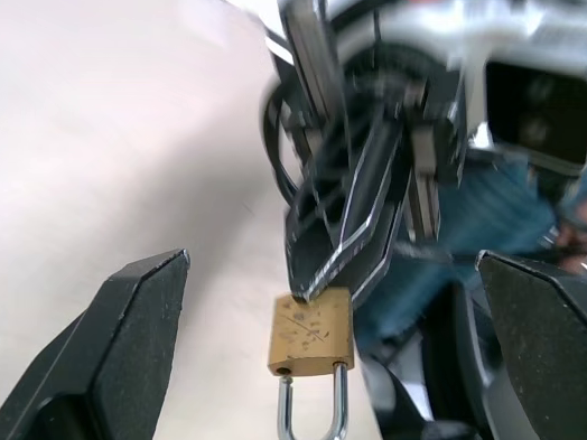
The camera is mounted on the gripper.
The segment joining the brass padlock at 311,330 and point 289,104 has a length of nine centimetres.
In camera coordinates, the brass padlock at 311,330 has a depth of twelve centimetres.
Of the two, point 307,49 and point 233,233, the farther is point 233,233.
As the crow flies, point 140,433 to point 295,339 is five centimetres.
From where the picture was taken, point 71,354 is about six centimetres away.
In camera coordinates, point 359,29 has a depth of sixteen centimetres.
